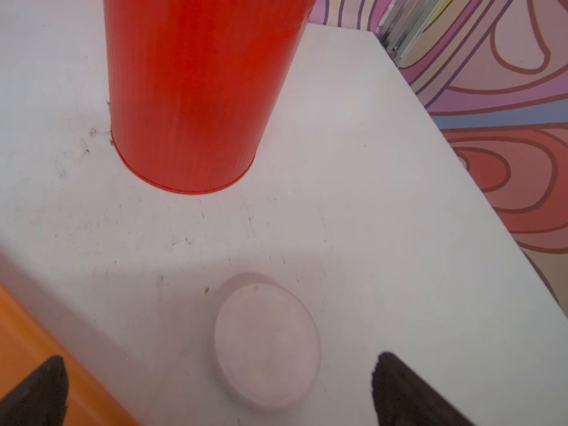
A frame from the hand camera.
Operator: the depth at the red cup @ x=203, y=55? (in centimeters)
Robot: ~12.5 centimeters
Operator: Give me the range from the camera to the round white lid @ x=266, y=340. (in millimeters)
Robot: ~161 millimeters
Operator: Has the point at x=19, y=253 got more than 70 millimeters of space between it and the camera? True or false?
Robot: True
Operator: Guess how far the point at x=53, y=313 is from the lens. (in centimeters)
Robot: ~13.9 centimeters
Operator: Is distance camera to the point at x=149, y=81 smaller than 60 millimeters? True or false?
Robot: False
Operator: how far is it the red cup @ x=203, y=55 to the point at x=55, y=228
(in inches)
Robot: ~4.8 inches
